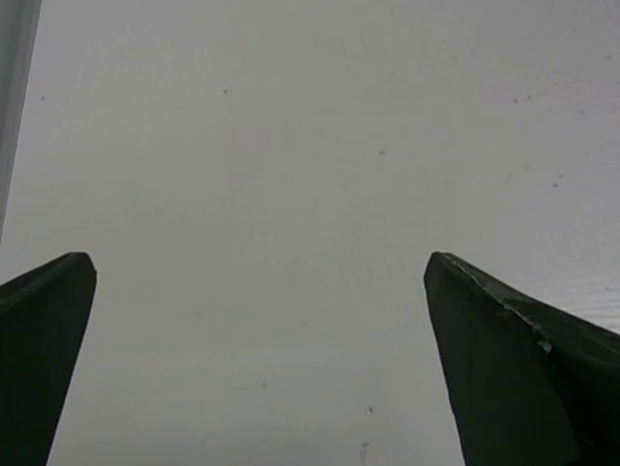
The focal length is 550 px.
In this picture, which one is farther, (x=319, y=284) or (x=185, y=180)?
(x=185, y=180)

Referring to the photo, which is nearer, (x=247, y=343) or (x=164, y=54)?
(x=247, y=343)

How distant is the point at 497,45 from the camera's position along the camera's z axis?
0.357 meters

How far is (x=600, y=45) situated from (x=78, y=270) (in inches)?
13.12

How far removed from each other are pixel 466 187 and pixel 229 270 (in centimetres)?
15.6

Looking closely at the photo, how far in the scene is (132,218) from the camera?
1.278 feet

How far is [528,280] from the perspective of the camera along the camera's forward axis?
12.25 inches

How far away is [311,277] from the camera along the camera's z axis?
343mm

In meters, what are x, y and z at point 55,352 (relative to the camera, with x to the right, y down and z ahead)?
(-0.058, 0.027, 0.125)

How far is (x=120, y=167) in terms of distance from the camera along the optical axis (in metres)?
0.406

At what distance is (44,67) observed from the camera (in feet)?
1.536

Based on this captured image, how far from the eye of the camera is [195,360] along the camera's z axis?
0.346m

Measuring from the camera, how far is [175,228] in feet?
1.239

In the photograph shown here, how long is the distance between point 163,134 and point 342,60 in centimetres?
14.2

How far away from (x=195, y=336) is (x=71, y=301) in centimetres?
22.2

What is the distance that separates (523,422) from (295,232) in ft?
0.866

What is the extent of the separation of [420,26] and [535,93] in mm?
91

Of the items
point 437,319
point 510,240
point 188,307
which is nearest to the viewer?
point 437,319

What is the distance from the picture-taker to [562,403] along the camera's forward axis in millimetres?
82

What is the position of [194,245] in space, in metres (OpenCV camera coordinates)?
(-0.078, 0.008, 0.370)

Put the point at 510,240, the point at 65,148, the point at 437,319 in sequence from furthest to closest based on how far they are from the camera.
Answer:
the point at 65,148 → the point at 510,240 → the point at 437,319

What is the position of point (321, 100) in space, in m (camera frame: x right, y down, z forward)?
(0.008, -0.091, 0.378)

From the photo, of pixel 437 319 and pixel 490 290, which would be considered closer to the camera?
pixel 490 290
